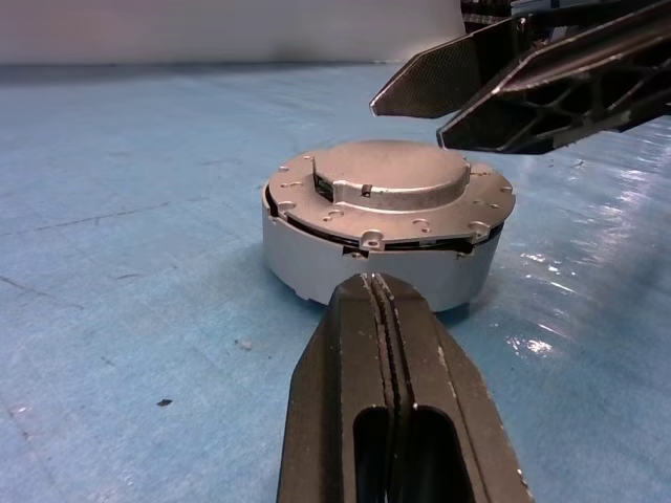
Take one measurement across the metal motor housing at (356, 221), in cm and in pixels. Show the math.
Real size ≈ 7.9 cm
Edge pixels: (262, 214), (501, 232)
Size in pixels = √((501 - 262)² + (232 - 214)²) = 240 px
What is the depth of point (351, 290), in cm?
8.4
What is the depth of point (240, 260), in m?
0.17
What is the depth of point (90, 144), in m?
0.28
